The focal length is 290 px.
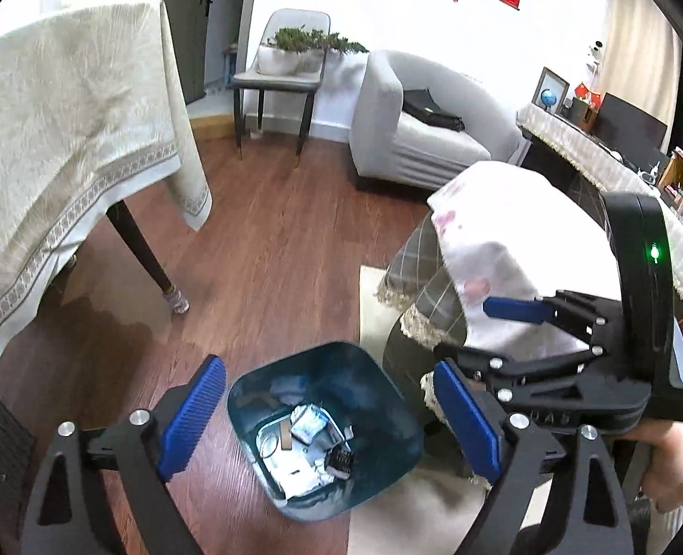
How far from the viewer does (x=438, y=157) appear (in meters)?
1.074

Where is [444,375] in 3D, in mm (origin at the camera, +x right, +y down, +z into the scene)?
(41, 39, 105)

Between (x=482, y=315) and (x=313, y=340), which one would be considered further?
(x=313, y=340)

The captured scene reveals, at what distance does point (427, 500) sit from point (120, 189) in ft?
2.747

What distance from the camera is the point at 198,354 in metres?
0.630

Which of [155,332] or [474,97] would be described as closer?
[155,332]

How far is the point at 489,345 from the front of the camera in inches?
9.84

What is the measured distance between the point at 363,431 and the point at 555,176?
1.839 metres

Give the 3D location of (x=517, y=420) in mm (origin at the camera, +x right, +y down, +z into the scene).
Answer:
(55, 43, 68)

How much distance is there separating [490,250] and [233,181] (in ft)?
3.779

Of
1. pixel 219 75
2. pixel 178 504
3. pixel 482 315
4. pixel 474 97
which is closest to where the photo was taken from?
pixel 482 315

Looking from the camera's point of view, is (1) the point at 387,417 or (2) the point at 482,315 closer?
(2) the point at 482,315

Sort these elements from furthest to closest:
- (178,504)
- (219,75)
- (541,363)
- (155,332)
(219,75)
(155,332)
(178,504)
(541,363)

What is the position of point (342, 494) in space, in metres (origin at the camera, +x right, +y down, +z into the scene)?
(0.009, 0.432, 0.453)

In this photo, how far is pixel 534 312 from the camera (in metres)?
0.181

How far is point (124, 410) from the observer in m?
0.477

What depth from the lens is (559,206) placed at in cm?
40.3

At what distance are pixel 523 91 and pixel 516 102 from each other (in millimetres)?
102

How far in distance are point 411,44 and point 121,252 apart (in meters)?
1.733

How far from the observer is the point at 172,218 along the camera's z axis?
922 millimetres

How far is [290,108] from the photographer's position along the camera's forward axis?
151.2cm

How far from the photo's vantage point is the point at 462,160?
107.8 cm

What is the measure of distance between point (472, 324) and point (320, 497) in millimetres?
462
